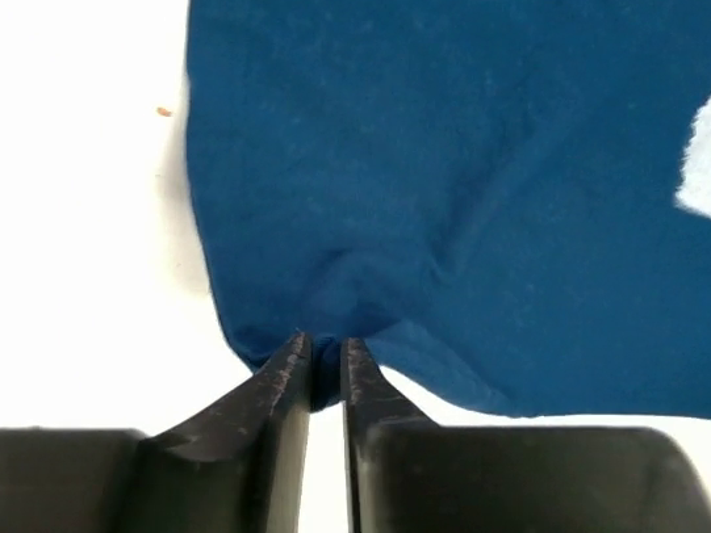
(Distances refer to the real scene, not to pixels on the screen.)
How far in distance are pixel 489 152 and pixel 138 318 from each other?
0.632 ft

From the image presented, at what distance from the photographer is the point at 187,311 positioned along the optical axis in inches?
10.20

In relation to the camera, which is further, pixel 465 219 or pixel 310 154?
pixel 465 219

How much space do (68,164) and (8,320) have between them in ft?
0.275

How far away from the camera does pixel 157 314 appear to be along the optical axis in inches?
10.11

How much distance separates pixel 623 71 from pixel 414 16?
0.107 m

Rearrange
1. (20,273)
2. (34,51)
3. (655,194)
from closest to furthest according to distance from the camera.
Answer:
1. (34,51)
2. (20,273)
3. (655,194)

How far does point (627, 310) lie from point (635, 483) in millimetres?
296

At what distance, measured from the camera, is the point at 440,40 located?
238mm

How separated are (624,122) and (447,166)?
0.308 feet

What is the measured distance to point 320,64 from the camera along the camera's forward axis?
9.20 inches

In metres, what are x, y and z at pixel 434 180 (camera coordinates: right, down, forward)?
(0.039, -0.042, 0.257)

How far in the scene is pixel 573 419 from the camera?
0.308m

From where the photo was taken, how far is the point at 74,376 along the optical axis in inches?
10.14

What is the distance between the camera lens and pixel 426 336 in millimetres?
280

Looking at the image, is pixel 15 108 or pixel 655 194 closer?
pixel 15 108

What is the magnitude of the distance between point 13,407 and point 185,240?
0.415 feet

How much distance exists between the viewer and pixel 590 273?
284mm

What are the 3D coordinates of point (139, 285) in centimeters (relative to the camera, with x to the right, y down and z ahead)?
(-10.7, 0.9, 25.2)

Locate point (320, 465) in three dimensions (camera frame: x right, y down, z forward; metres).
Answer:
(-0.021, 0.116, 0.294)

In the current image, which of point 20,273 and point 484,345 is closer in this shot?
point 20,273

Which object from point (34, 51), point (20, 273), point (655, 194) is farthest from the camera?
point (655, 194)

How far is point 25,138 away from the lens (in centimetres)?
22.7
